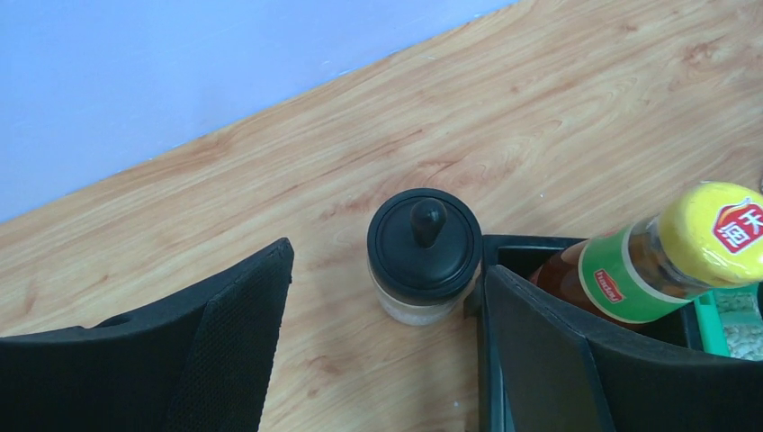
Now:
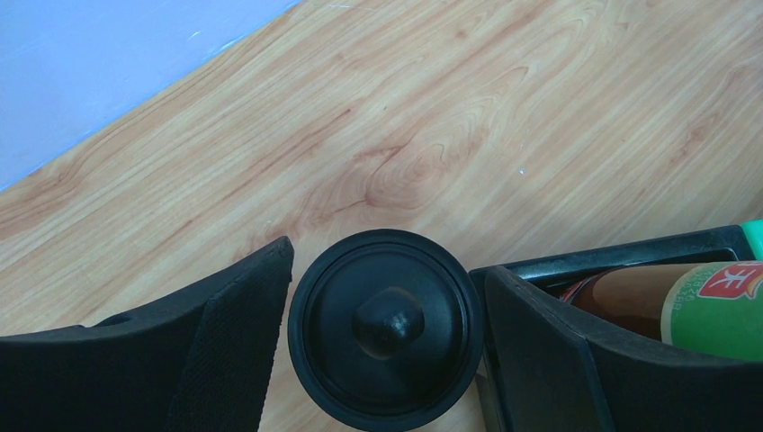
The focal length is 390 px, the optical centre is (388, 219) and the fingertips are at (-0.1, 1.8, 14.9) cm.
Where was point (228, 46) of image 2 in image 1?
[344, 73]
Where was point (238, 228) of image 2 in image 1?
[328, 196]
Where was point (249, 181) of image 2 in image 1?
[341, 166]
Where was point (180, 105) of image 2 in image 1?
[304, 108]
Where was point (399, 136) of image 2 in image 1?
[454, 154]
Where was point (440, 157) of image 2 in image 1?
[481, 174]
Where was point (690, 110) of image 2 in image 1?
[689, 173]
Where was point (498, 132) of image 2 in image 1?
[528, 164]
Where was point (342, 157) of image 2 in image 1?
[409, 162]
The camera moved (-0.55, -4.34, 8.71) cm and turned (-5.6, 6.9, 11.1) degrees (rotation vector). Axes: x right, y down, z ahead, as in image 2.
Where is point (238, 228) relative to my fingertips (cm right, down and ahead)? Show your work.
Match in image 1: (328, 196)
Lens distortion: small
With the camera's turn undone = (328, 196) rotated by (5.6, -6.9, -11.1) degrees = (271, 174)
Disparity in y = 174 − 228 = -54 px
Pixels from centre = 174 − 219 = -45 px
Depth = (focal length × move down − pixels from centre × move ahead) / disparity = (390 × (-4.34) − (-45) × 8.71) / (-54) = (-1692.6 − (-391.95)) / (-54) = -1300.65 / (-54) = 24.1 cm
Right of the camera = (x − centre x) × depth / focal length = (238 − 388) × 24.1 / 390 = -9.3 cm
Down from the camera = (y − centre y) × depth / focal length = (228 − 219) × 24.1 / 390 = 0.6 cm
Offset = (right, down, depth) − fingertips = (-9.3, 0.6, 24.1) − (-0.1, 1.8, 14.9) = (-9.2, -1.2, 9.2) cm
Between the fingers? no
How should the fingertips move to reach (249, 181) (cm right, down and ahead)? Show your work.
Match in image 1: (341, 166)
Lens distortion: small
With the camera's turn undone = (341, 166) rotated by (5.6, -6.9, -11.1) degrees = (278, 140)
Disparity in y = 140 − 181 = -41 px
Pixels from centre = 140 − 219 = -79 px
Depth = (focal length × move down − pixels from centre × move ahead) / disparity = (390 × (-4.34) − (-79) × 8.71) / (-41) = (-1692.6 − (-688.09)) / (-41) = -1004.51 / (-41) = 24.5 cm
Right of the camera = (x − centre x) × depth / focal length = (249 − 388) × 24.5 / 390 = -8.7 cm
Down from the camera = (y − centre y) × depth / focal length = (181 − 219) × 24.5 / 390 = -2.4 cm
Offset = (right, down, depth) − fingertips = (-8.7, -2.4, 24.5) − (-0.1, 1.8, 14.9) = (-8.6, -4.2, 9.6) cm
Between the fingers? no
